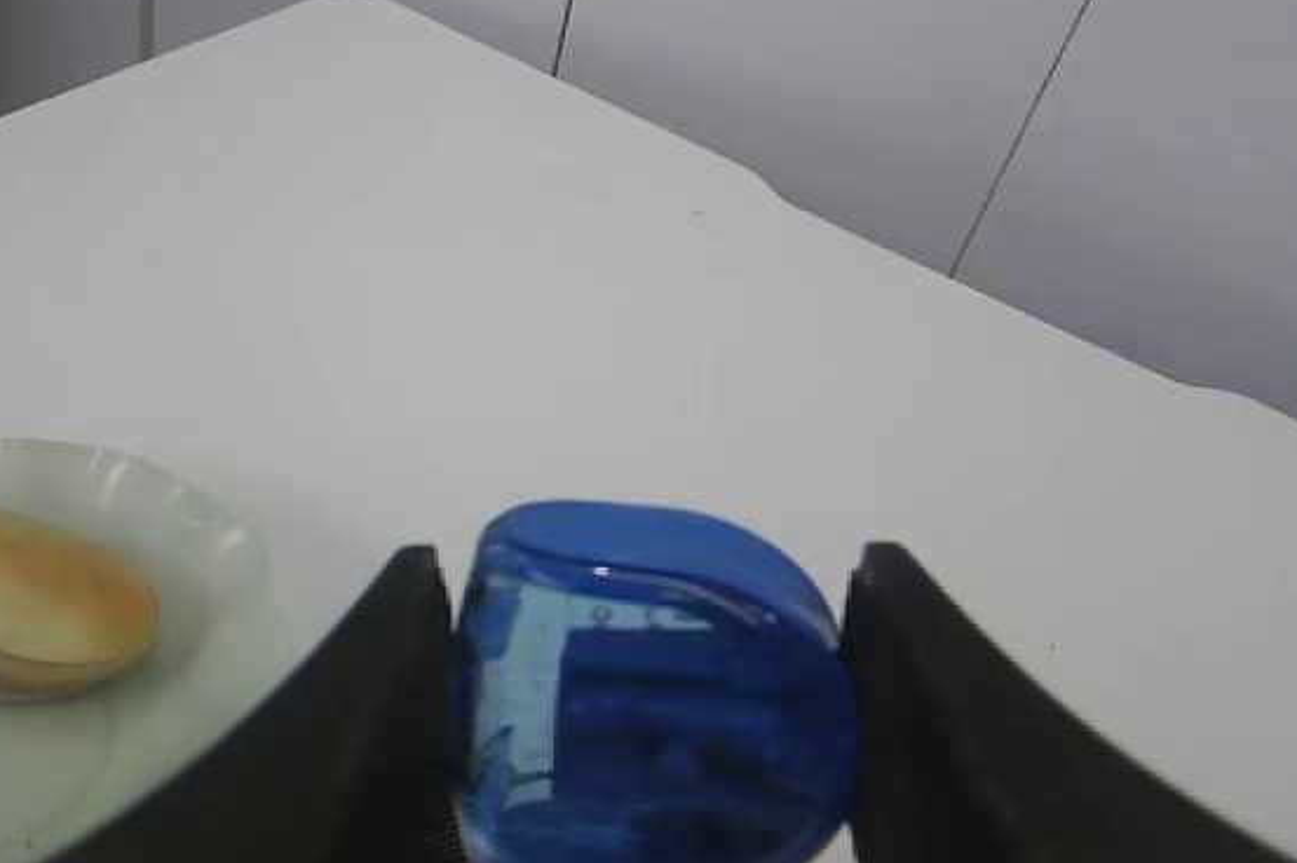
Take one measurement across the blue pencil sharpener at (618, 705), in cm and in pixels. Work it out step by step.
Actual size: about 3.6 cm
Endpoints: (456, 705), (854, 705)
Size in the image = 854 - 456 = 398 px
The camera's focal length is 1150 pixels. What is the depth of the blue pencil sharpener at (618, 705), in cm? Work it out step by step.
Depth = focal length * actual size / size in the image = 1150 * 3.6 / 398 = 10.4 cm
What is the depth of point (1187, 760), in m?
0.565
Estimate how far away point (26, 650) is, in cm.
42.5
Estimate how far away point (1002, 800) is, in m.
0.073
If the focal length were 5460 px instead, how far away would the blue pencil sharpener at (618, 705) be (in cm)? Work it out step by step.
Depth = focal length * actual size / size in the image = 5460 * 3.6 / 398 = 49.4 cm
